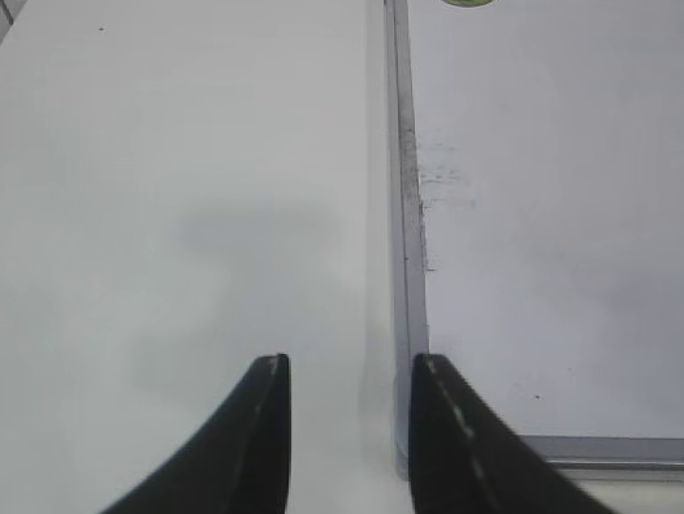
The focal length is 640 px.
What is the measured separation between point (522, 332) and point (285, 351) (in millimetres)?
130

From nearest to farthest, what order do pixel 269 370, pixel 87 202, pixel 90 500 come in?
pixel 269 370 → pixel 90 500 → pixel 87 202

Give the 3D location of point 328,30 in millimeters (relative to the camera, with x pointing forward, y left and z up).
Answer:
(531, 11, 190)

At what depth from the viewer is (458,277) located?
374 millimetres

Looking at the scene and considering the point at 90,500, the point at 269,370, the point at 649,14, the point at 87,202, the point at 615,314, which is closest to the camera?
the point at 269,370

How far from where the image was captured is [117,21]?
550mm

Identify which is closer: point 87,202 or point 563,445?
point 563,445

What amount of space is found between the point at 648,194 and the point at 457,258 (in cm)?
13.2

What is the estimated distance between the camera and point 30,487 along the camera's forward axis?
12.42 inches

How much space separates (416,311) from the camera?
36.3 cm

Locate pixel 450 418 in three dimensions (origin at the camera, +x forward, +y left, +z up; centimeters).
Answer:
(9.3, -1.6, -2.3)

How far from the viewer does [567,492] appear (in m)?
0.08

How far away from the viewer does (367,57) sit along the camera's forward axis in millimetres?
508

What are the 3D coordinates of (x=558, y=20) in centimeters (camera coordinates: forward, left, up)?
(51.4, -17.5, 19.1)

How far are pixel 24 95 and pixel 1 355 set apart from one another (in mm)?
232

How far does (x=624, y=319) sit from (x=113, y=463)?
0.28 metres

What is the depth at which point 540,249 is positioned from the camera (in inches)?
15.10

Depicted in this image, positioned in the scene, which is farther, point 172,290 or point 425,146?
point 425,146

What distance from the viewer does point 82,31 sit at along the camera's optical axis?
541 mm

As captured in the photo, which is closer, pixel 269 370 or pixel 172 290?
pixel 269 370

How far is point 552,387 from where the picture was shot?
1.091 ft

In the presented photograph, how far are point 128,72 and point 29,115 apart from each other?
8.1 cm

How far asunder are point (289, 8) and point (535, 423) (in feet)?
1.32
